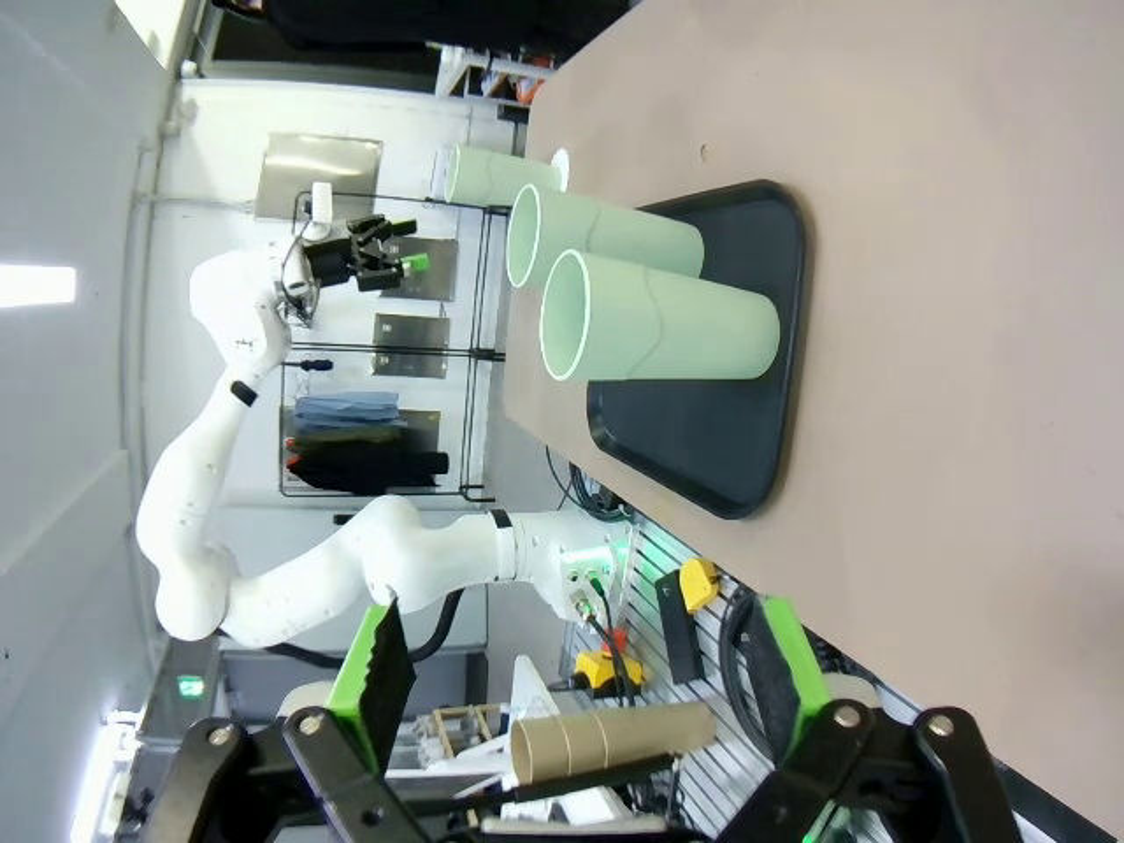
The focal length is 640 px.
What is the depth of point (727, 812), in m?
0.70
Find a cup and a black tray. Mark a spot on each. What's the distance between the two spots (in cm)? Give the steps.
Cup: pixel (552, 220), depth ≈ 47.0 cm
Black tray: pixel (705, 438), depth ≈ 53.5 cm
Difference in the image plane ≈ 21.1 cm
Depth difference = 53.5 − 47.0 = 6.5 cm
Straight-line distance = √(difference in the image plane² + depth difference²) = √(21.1² + 6.5²) = 22.1 cm
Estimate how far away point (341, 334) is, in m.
4.04
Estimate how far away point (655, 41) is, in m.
0.61
